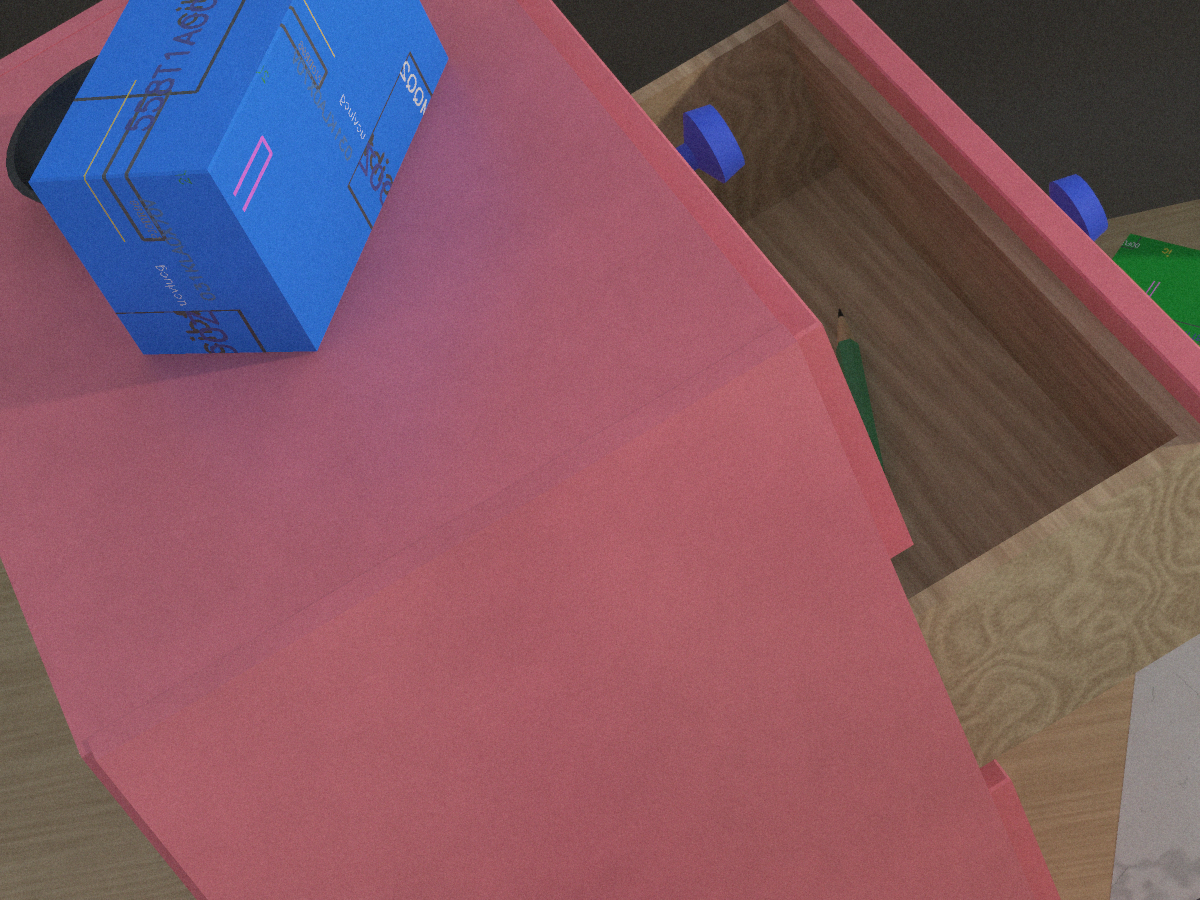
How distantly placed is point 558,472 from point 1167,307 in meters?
0.600

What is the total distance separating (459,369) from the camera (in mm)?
839

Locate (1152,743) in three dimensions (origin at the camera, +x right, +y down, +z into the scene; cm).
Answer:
(24.4, 13.0, 125.0)

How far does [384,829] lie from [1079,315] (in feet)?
1.010

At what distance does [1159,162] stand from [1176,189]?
0.076ft

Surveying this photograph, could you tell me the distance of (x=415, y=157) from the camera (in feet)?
2.994

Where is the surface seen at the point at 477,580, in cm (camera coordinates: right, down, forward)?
(-3.5, 3.7, 80.1)

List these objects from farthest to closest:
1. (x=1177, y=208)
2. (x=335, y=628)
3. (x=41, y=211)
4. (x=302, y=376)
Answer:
(x=1177, y=208) → (x=41, y=211) → (x=302, y=376) → (x=335, y=628)

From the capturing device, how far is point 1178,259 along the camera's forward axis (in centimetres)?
134.1

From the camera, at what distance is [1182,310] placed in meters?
1.318

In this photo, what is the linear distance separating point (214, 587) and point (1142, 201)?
2.944 ft

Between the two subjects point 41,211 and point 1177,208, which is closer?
point 41,211

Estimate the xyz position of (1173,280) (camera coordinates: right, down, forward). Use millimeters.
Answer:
(270, -80, 1333)

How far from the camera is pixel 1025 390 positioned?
107.4cm

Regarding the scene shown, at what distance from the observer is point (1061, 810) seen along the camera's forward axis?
4.081ft

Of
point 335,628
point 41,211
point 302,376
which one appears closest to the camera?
point 335,628

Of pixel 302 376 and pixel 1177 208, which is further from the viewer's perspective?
pixel 1177 208

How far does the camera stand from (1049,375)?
1.046 meters

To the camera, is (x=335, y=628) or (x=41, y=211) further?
(x=41, y=211)

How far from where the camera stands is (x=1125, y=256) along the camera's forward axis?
1354 mm

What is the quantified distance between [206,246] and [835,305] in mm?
367

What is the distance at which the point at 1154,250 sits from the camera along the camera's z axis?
4.428 ft

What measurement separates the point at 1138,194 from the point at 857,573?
2.544 feet
